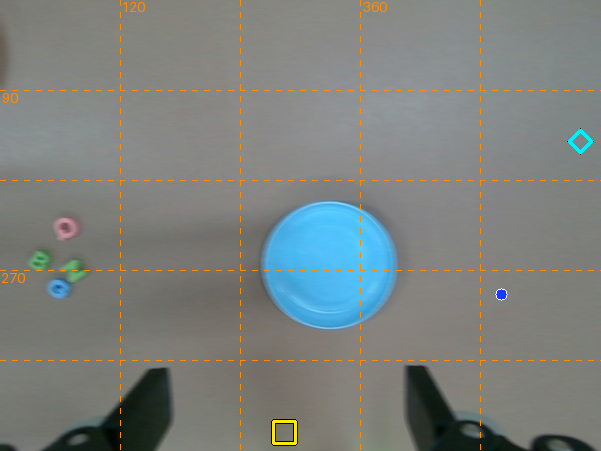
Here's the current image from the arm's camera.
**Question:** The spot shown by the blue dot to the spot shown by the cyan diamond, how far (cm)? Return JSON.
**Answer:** {"result_cm": 25.3}

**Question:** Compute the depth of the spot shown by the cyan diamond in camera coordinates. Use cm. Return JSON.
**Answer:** {"result_cm": 56.2}

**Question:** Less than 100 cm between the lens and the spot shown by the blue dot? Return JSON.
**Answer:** {"result": true}

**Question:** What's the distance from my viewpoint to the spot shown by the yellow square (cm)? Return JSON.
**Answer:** {"result_cm": 68.2}

